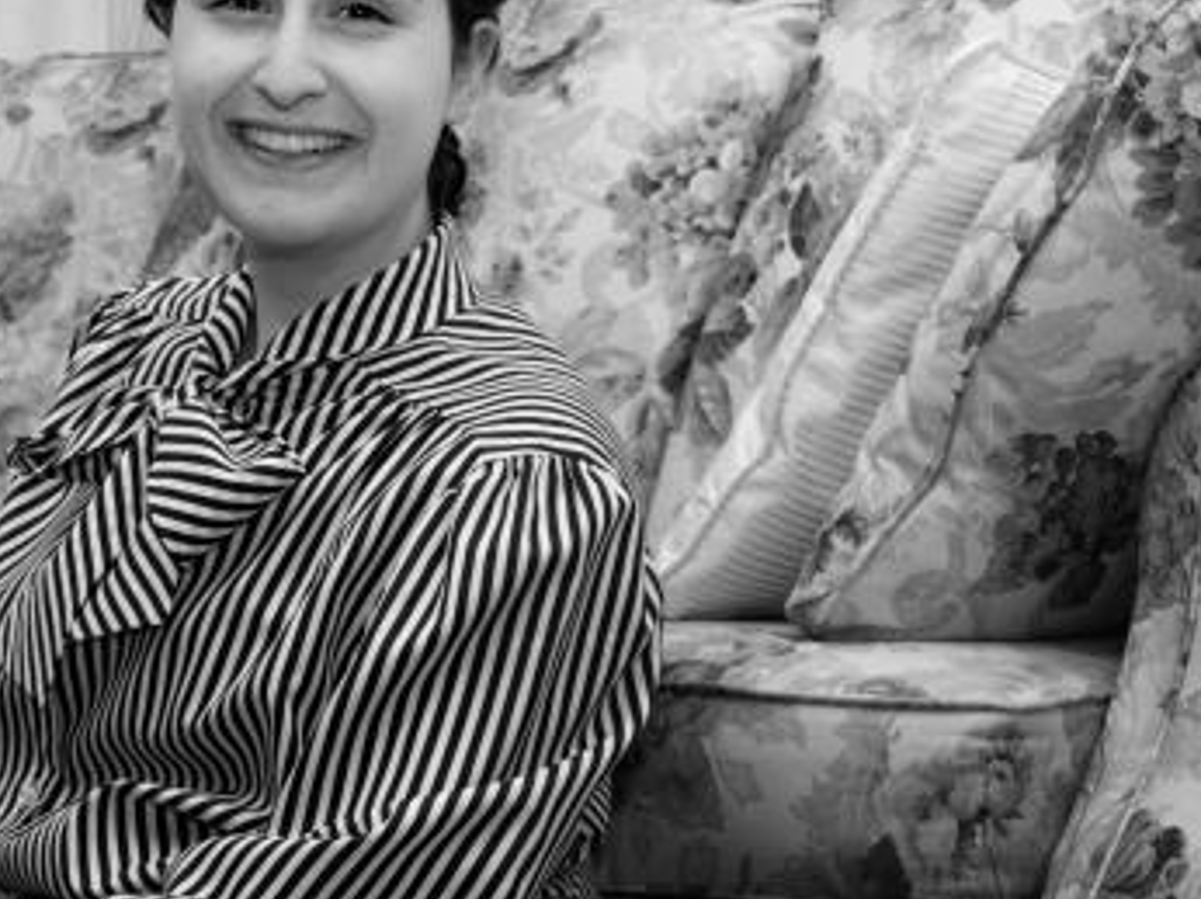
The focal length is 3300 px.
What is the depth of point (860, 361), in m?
2.027
